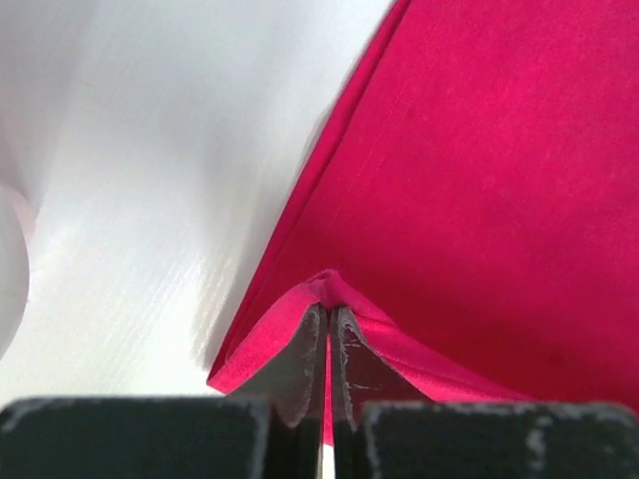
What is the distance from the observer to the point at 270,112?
0.207 metres

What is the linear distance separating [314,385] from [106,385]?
17.4 centimetres

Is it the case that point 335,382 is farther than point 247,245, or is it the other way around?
point 247,245

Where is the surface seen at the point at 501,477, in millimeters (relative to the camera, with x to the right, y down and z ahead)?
(12, 16, 31)

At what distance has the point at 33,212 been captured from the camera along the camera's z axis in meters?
0.207

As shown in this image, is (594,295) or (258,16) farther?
(594,295)

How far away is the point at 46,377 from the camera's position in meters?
0.220

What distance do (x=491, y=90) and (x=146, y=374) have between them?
0.206 metres

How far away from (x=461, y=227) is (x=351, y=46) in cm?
9.5

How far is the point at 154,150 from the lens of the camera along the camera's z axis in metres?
0.206

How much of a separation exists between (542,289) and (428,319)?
59 millimetres

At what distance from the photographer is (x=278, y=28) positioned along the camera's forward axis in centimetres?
20.1

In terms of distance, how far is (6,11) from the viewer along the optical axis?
0.627 feet

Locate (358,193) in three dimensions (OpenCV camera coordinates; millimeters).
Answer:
(17, -21, 214)

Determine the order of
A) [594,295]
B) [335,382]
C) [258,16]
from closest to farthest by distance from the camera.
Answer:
[335,382]
[258,16]
[594,295]

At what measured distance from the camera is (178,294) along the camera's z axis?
218mm

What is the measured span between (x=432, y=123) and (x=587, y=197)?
0.280ft

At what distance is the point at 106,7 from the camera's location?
0.636 feet

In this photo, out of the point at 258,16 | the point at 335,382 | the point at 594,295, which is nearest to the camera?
the point at 335,382

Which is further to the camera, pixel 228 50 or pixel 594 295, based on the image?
pixel 594 295

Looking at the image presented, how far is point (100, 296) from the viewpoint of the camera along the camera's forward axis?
21.5cm

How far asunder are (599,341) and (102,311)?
24.5 centimetres

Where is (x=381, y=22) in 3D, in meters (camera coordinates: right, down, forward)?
(0.026, -0.092, 0.204)
